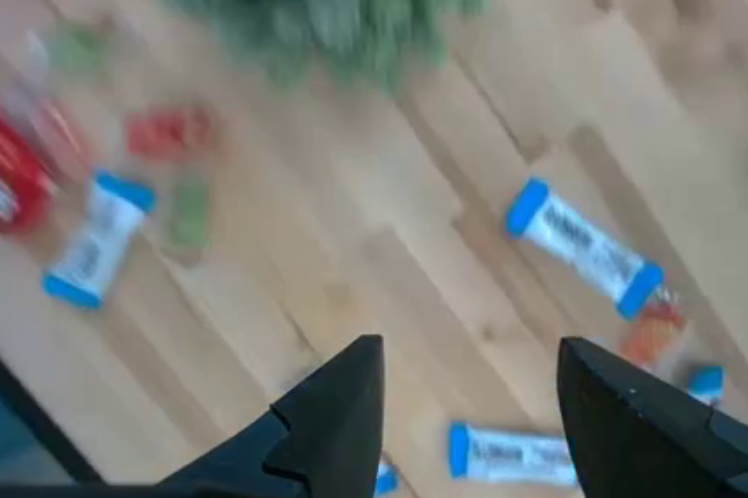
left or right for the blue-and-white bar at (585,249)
right

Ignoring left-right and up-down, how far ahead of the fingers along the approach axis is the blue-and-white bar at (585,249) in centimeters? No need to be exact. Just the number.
22

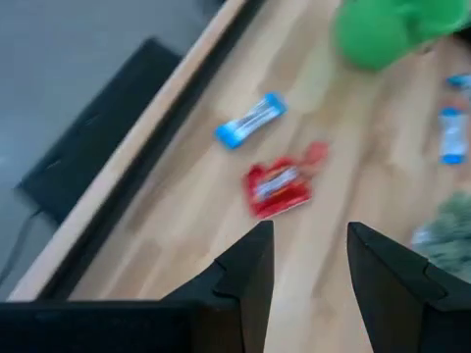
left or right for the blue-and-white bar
left

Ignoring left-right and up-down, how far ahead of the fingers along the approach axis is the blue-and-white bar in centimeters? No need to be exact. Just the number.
30

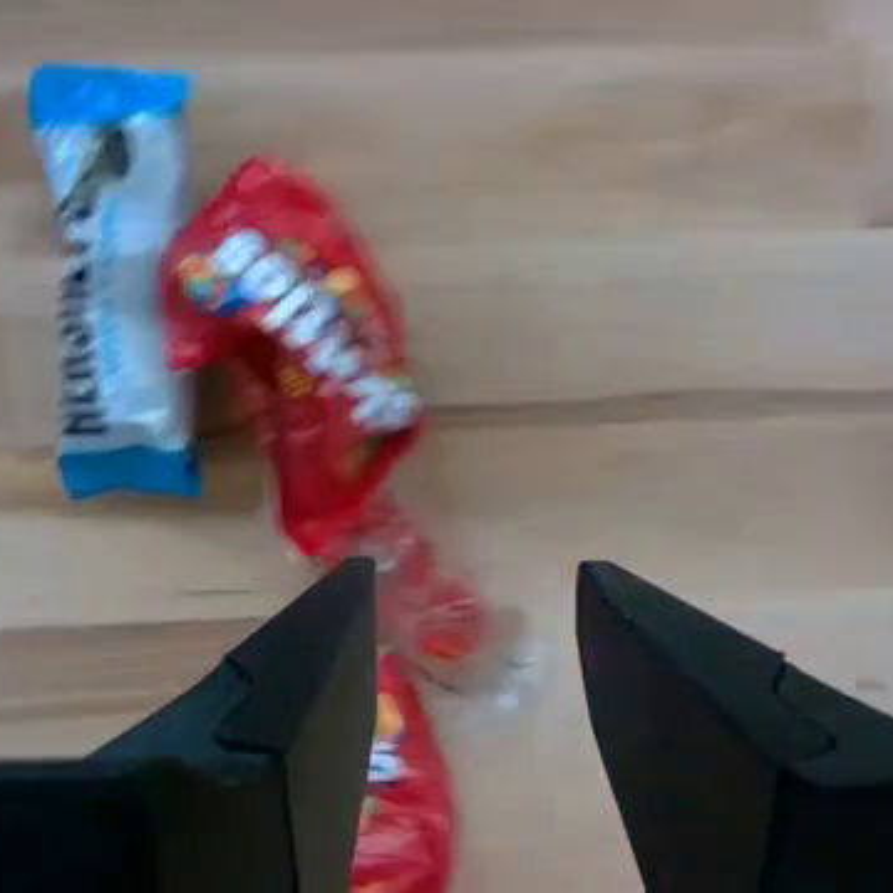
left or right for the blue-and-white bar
left

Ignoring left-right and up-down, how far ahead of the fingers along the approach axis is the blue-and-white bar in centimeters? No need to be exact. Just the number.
7

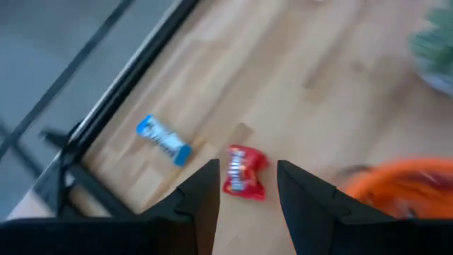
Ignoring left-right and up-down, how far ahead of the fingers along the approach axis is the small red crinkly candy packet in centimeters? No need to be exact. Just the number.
17

